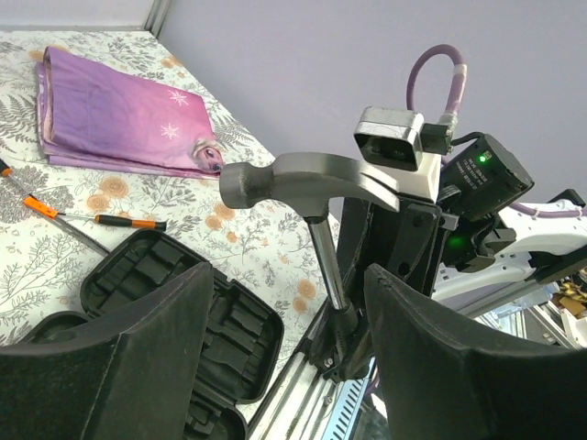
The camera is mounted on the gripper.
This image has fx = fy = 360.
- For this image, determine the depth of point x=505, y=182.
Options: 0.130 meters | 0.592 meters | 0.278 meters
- 0.278 meters
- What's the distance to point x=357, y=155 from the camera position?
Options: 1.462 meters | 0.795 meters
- 0.795 meters
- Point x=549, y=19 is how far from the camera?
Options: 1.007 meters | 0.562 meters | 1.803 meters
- 0.562 meters
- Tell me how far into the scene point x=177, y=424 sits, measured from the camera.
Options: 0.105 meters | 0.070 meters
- 0.105 meters
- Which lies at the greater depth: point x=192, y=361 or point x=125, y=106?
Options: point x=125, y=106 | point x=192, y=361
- point x=125, y=106
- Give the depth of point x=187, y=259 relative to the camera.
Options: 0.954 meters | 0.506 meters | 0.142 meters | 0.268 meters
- 0.506 meters
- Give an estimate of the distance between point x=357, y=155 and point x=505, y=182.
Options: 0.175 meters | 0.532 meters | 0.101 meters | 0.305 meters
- 0.532 meters
